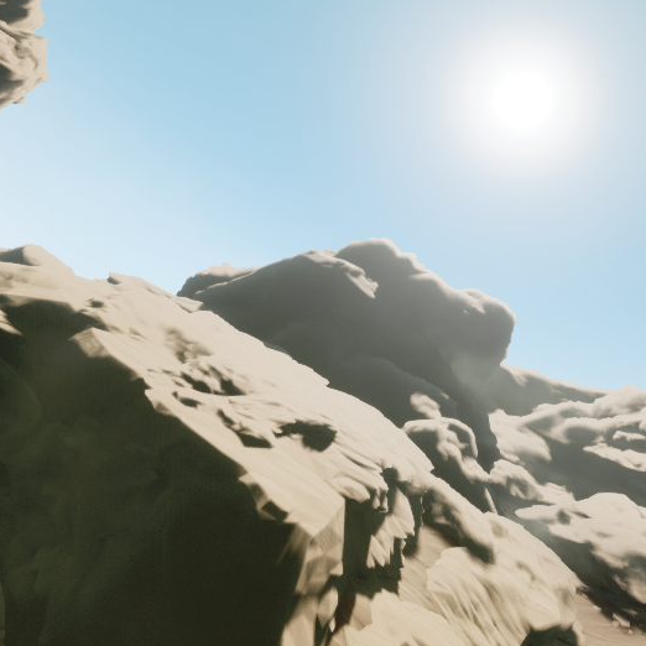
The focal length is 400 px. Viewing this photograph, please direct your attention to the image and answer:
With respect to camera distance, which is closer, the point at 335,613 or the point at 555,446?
the point at 335,613

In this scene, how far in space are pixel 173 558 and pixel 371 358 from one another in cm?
4182

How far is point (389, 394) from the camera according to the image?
4649 cm

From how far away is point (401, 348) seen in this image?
57.5m

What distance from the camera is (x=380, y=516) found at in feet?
63.4

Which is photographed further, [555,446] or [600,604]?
[555,446]

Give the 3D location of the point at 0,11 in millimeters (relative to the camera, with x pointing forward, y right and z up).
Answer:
(51691, -39074, 38132)

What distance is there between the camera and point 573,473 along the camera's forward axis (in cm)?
6616

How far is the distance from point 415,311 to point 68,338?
177 ft

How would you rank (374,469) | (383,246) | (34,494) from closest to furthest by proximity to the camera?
(34,494)
(374,469)
(383,246)

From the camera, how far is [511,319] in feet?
219

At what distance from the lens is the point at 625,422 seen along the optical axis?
6144 cm

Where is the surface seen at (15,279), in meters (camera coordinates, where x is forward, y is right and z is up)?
(21.09, -15.29, 2.24)

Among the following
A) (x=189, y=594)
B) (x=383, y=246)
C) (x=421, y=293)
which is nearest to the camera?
(x=189, y=594)

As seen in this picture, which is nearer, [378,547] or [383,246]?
[378,547]

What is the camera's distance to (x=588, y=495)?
60369mm

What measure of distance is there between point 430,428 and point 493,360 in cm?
3434

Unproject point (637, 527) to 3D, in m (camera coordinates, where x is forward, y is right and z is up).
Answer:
(36.98, 31.37, -20.27)

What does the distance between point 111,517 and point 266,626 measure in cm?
633

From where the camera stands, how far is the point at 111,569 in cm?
1240

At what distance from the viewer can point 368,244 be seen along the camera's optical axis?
69074mm

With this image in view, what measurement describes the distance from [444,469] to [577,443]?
49228mm

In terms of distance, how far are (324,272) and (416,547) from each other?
130 ft
